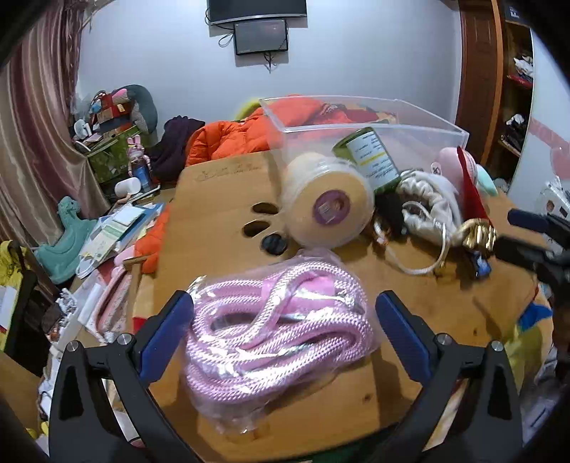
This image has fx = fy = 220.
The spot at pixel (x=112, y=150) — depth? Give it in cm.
113.6

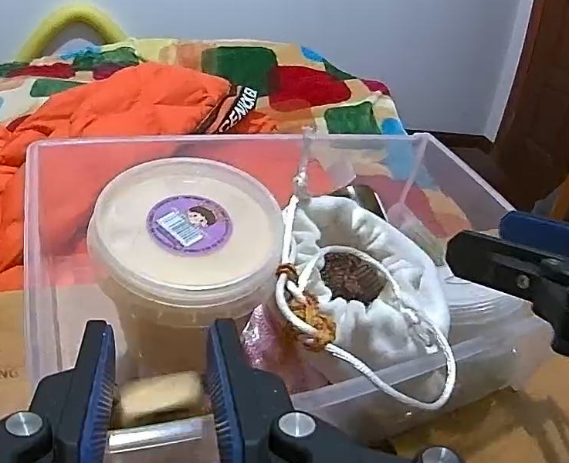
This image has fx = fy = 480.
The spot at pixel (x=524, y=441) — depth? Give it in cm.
22.6

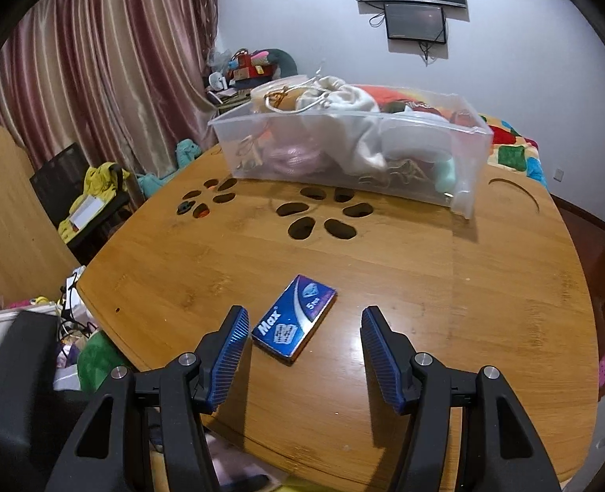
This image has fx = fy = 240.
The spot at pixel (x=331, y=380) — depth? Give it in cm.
10.7

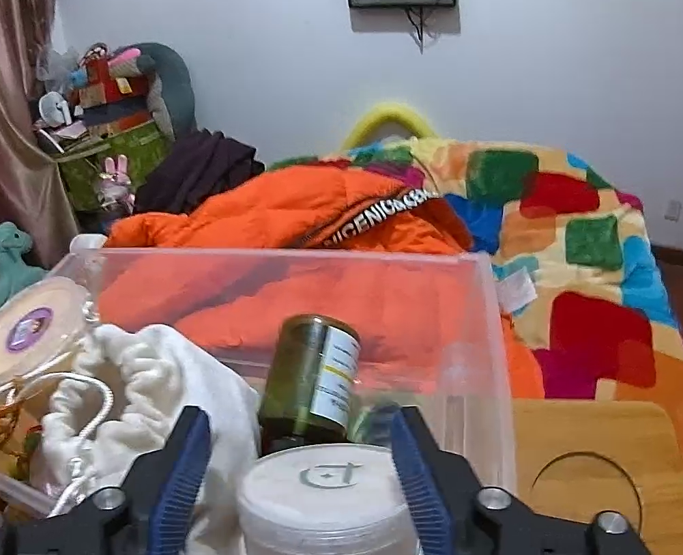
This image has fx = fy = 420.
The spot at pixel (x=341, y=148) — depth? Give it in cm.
172.6

